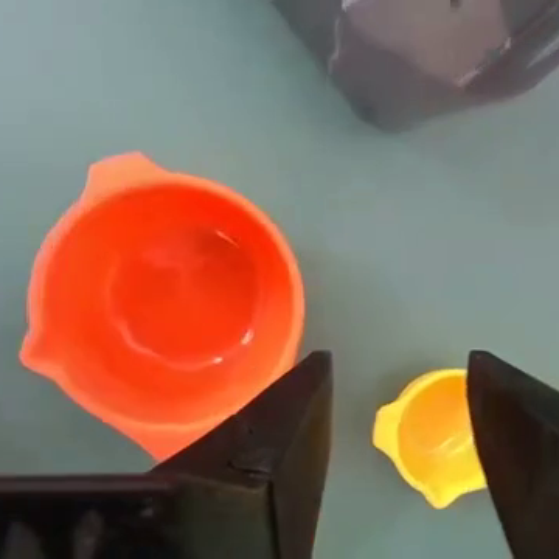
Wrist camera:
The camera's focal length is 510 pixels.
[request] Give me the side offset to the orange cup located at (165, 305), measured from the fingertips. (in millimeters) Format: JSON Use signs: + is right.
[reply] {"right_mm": -81}
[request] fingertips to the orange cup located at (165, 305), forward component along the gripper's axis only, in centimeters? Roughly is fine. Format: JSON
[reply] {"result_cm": 8}
